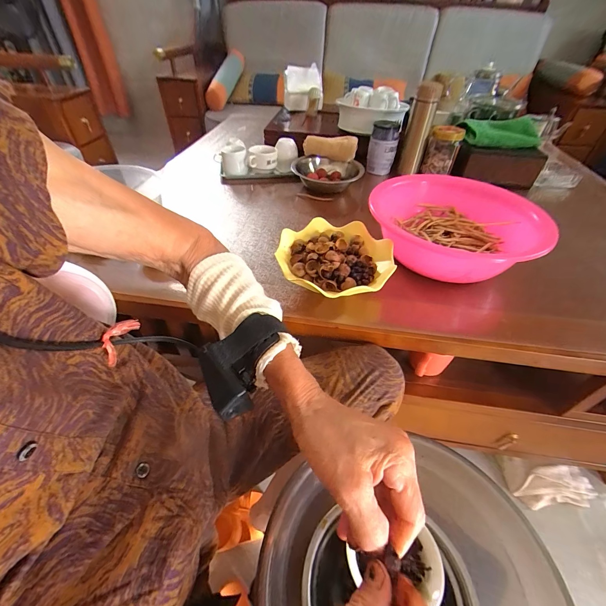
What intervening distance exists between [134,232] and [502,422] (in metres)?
0.742

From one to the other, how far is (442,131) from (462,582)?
998 millimetres

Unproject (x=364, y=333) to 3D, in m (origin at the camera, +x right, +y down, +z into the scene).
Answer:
(0.097, 0.048, 0.467)

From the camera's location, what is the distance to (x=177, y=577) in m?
0.274

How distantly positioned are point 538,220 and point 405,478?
1.851 feet

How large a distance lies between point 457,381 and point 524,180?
26.16 inches

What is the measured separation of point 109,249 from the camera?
0.789 feet

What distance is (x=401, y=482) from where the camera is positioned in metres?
0.190

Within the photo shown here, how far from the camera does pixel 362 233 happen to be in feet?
1.842

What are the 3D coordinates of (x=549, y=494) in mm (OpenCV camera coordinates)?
(596, 463, 717)

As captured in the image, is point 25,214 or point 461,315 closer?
point 25,214

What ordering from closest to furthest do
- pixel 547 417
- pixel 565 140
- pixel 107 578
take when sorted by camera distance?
pixel 107 578, pixel 547 417, pixel 565 140

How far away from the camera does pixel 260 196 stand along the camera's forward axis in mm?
860

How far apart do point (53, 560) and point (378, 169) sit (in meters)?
1.029

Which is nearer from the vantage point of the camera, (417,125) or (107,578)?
(107,578)

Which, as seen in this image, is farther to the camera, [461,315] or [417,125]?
[417,125]

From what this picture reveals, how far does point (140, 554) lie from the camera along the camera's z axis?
251mm

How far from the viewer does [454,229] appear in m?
0.625

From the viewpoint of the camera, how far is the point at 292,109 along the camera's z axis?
120.6 centimetres

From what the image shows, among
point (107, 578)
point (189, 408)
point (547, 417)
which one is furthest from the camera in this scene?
point (547, 417)

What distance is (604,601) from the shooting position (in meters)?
0.603

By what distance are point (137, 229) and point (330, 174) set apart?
0.743m

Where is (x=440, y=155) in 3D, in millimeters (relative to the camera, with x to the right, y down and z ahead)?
(416, -445, 895)
